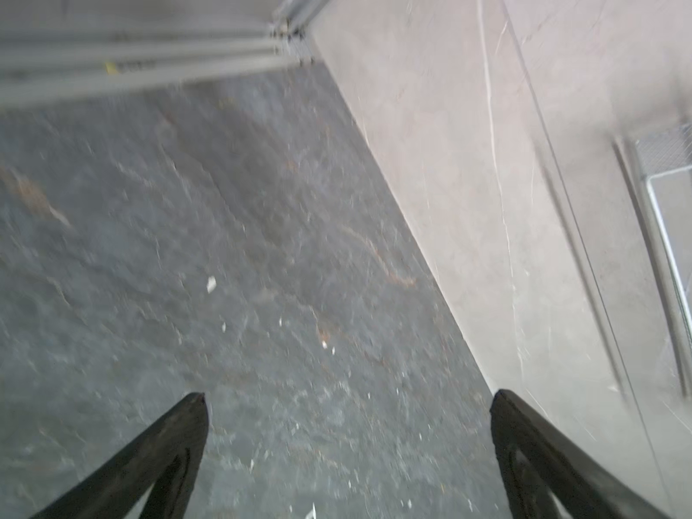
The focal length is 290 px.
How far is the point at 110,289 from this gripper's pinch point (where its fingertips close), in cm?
18.0

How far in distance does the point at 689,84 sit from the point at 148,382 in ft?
1.846

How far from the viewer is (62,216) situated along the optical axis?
7.06 inches

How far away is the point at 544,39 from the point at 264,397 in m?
0.469

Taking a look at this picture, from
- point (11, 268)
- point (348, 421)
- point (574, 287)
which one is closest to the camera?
point (11, 268)

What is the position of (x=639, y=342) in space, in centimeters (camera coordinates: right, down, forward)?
(46.2, 12.2, 45.5)

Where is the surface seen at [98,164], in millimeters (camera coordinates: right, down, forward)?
(-168, -61, 197)

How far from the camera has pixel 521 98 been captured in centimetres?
36.4

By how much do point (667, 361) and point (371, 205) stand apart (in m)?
0.514

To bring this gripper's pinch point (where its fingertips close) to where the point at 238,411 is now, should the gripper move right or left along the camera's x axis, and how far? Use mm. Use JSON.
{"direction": "left", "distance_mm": 84}

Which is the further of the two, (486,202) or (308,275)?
(486,202)

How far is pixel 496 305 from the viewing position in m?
0.533

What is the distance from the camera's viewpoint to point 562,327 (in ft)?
1.635

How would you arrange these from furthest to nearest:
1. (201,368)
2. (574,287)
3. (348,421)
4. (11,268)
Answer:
(574,287), (348,421), (201,368), (11,268)

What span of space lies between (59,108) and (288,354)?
0.237 metres

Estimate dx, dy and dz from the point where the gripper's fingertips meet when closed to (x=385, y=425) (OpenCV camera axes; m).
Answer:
(0.047, 0.137, 0.257)

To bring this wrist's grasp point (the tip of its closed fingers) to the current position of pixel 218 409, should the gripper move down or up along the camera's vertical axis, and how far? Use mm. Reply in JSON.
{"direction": "down", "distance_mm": 57}

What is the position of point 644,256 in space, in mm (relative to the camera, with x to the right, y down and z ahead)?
(411, -4, 393)

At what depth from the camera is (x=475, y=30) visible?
351mm

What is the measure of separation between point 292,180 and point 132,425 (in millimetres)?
240

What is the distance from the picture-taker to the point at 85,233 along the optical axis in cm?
18.6

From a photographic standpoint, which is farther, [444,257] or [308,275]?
[444,257]

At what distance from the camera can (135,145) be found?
21.6 cm

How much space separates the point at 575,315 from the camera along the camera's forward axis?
0.477 m

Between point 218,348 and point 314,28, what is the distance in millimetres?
449

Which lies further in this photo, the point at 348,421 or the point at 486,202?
the point at 486,202

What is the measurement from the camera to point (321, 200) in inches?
13.96
